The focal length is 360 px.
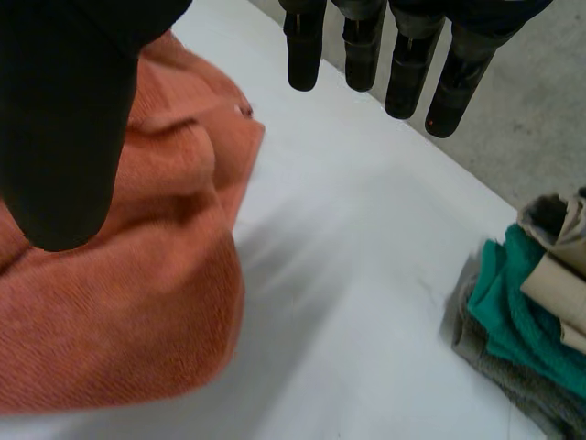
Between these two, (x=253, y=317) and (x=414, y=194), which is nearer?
(x=253, y=317)

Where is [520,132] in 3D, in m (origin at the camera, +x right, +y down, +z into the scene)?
(0.387, -0.142, 0.600)

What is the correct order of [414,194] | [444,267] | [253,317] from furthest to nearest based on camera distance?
1. [414,194]
2. [444,267]
3. [253,317]

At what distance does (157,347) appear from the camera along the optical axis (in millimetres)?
206

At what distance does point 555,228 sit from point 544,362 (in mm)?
136

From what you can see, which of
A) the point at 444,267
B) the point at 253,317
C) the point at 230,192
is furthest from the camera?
the point at 444,267

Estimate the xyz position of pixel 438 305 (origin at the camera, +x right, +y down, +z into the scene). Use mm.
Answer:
(145, 87, 352)

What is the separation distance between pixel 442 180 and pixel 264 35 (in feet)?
1.322

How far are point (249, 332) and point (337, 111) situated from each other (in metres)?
0.410

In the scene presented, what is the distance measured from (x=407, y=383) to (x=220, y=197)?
0.213 metres

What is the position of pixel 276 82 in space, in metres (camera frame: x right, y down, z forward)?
(-0.020, -0.195, 0.525)

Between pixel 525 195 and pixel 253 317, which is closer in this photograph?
pixel 253 317

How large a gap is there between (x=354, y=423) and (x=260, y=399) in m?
0.068

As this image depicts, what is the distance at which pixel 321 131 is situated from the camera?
0.487 metres

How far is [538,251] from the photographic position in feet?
1.024

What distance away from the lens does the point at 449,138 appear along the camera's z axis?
0.661m

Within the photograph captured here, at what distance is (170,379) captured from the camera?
0.202m

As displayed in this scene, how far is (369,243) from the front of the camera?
36.9cm

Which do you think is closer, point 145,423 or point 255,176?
point 145,423

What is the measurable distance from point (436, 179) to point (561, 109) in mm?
224

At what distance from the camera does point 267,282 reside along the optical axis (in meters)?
0.280

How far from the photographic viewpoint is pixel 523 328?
0.254m

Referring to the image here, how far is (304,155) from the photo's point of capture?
42.5 cm
